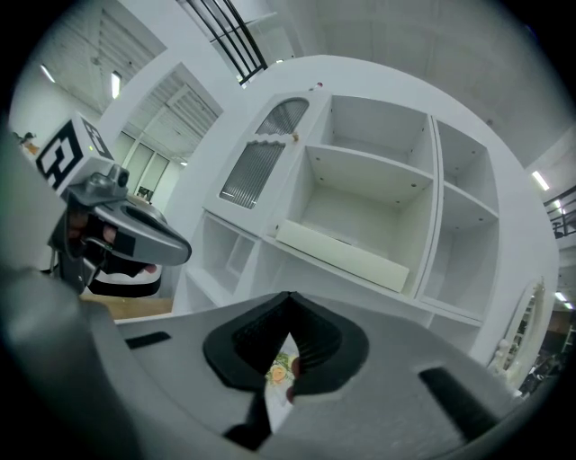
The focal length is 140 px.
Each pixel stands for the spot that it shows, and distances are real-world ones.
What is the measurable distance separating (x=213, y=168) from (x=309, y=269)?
3.316ft

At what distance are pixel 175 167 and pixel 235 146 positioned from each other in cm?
678.0

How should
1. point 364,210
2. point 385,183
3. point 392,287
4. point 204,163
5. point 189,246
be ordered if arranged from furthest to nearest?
point 204,163, point 364,210, point 385,183, point 392,287, point 189,246

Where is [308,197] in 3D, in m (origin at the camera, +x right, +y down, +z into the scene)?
(0.082, -0.129, 0.577)

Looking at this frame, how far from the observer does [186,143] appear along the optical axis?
269.0 cm

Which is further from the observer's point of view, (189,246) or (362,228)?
(362,228)

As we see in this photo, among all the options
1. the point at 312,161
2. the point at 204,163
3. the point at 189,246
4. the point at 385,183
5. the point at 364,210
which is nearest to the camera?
the point at 189,246

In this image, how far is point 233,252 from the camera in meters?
0.653

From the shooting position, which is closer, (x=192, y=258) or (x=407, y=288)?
(x=407, y=288)

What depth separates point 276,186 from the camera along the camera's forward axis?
0.373 m

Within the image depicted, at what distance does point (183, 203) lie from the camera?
3.271ft

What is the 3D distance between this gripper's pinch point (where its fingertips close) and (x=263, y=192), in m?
0.320

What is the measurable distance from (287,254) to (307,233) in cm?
28.7

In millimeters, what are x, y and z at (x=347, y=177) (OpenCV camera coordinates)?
(213, -180, 456)

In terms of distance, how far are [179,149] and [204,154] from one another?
13.182ft

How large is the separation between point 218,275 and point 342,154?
2.187 ft

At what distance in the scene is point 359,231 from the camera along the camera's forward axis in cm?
50.5

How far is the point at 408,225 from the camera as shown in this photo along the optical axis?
356mm

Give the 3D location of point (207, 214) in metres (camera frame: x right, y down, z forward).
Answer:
(-0.306, -0.047, 0.460)

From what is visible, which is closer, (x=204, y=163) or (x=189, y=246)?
(x=189, y=246)

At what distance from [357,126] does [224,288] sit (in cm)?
91.6

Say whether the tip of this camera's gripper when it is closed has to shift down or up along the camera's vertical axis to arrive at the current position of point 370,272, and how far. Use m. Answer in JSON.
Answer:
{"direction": "down", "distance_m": 0.045}

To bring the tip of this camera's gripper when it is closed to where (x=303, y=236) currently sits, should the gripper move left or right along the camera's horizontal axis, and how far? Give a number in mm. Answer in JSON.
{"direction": "right", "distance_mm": 41}

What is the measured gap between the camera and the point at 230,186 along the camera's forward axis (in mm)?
445

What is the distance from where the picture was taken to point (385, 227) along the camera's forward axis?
47.4 centimetres

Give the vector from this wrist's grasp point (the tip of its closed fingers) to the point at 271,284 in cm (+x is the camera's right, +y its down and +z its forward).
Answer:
(-7.1, 19.7, 45.2)

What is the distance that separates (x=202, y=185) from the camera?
0.942m
